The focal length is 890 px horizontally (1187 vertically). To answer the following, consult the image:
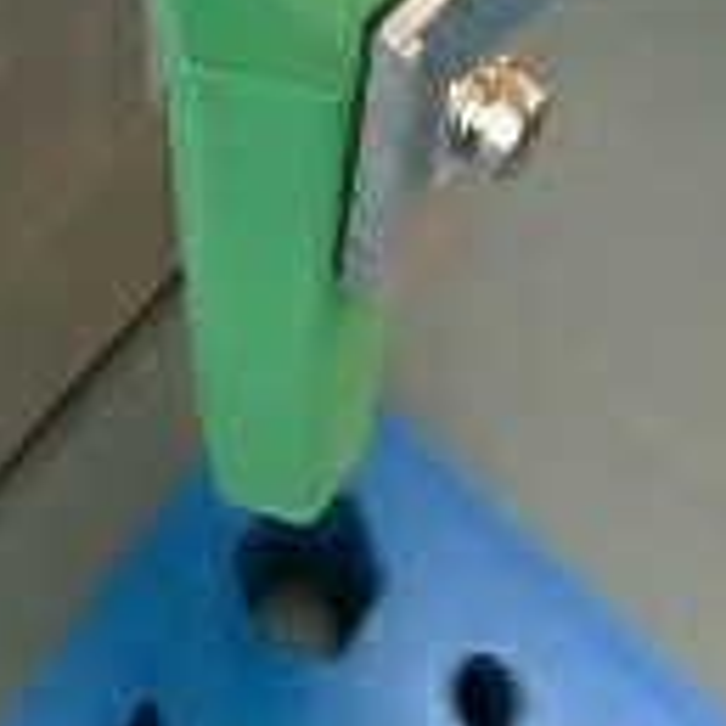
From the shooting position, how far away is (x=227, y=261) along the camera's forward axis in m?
0.144

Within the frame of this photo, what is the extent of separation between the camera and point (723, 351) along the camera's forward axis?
1.167 feet

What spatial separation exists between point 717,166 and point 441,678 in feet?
0.779

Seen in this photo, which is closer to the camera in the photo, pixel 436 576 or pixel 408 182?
pixel 408 182

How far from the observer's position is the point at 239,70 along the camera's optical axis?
0.121 metres

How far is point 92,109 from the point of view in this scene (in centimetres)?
31.7

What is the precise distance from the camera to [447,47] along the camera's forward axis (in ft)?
0.375

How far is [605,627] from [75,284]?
199mm

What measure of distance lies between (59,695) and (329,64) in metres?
0.166

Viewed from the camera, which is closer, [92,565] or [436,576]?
[436,576]

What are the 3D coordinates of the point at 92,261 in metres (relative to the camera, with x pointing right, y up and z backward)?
(-0.102, 0.029, -0.323)

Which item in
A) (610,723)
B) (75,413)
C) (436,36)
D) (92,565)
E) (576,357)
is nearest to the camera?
(436,36)

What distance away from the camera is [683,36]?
1.414 ft

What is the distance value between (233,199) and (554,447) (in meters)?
0.221

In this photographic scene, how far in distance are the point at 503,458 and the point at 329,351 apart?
18.1 cm

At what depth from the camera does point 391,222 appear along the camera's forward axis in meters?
0.127

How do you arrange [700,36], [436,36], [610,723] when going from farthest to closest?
[700,36] → [610,723] → [436,36]

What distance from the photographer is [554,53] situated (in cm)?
42.1

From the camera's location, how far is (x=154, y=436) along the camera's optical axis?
0.322 meters

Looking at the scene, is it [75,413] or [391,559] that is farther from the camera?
[75,413]

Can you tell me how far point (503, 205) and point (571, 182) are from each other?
0.031m

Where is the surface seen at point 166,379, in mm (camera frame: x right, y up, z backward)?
(-76, -5, -333)

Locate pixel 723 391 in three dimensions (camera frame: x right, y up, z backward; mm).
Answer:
(132, -8, -348)
